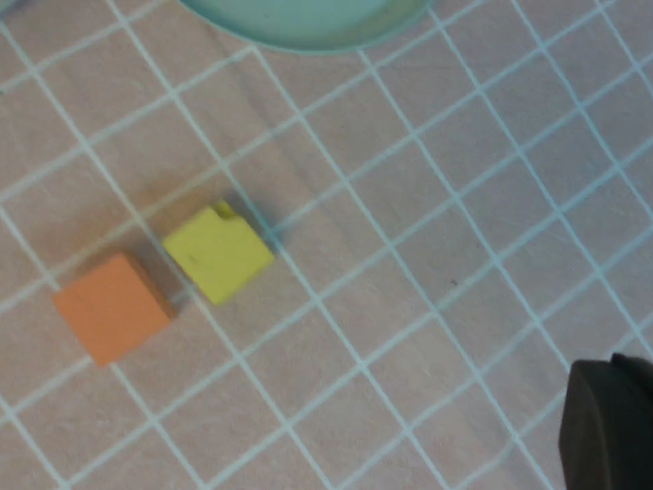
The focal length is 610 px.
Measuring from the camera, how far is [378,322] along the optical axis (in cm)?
32.7

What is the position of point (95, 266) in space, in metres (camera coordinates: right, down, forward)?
(-0.111, 0.010, 0.306)

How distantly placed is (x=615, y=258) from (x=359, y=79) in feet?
0.604

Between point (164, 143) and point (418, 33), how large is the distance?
0.155 m

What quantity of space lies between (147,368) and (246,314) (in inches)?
2.10

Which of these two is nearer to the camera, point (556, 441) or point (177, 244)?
point (177, 244)

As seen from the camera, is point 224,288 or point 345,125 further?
point 345,125

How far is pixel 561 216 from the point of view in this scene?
353 millimetres

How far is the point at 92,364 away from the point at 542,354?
237 millimetres

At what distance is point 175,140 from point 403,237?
129mm

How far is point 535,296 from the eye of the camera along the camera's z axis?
0.345 meters

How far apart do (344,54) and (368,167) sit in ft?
0.210

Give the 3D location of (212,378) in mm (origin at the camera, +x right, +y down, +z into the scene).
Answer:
(-56, 67, 310)

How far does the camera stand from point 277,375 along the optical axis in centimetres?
31.5

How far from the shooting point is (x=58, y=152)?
1.016 ft

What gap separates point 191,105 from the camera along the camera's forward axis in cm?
32.3

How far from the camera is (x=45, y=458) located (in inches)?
11.61

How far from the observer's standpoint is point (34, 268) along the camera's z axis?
0.302 m

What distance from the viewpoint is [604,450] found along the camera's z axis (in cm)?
8.7

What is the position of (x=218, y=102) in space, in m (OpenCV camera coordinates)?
(-0.056, -0.074, 0.326)
